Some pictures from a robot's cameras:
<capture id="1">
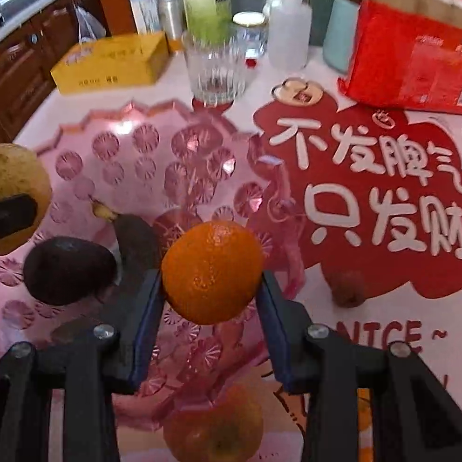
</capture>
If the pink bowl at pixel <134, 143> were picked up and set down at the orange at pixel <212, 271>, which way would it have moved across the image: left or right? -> right
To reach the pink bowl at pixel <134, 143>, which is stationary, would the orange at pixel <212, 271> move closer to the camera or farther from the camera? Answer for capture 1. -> farther
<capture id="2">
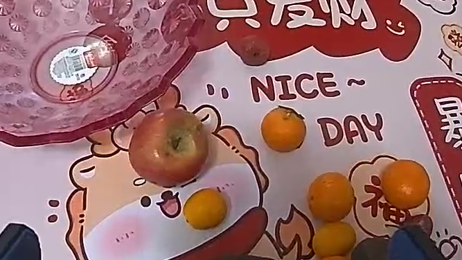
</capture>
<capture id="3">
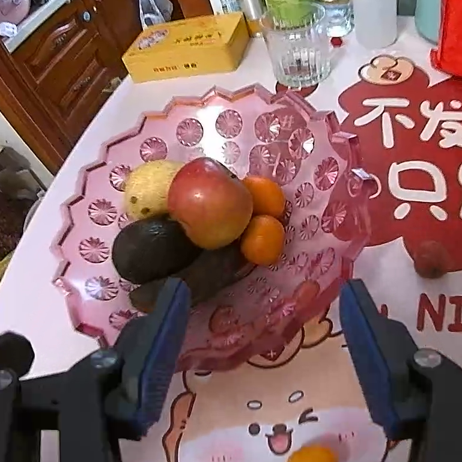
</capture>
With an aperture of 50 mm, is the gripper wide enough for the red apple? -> no
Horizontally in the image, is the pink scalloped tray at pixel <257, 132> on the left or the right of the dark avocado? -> right
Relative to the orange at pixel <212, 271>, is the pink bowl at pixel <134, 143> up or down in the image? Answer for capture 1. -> up
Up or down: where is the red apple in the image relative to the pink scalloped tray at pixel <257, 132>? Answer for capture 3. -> down
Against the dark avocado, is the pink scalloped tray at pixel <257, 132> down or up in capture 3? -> up
